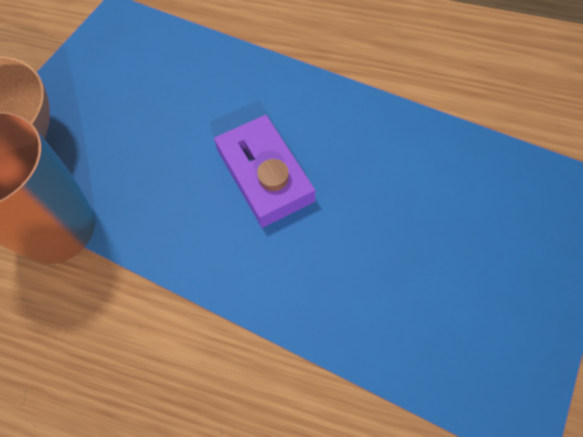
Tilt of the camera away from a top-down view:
26 degrees
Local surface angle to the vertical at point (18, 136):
1 degree
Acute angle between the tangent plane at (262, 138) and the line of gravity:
90 degrees
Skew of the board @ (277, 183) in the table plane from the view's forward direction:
25 degrees
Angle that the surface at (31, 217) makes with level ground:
89 degrees
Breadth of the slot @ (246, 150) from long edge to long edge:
0.6 centimetres
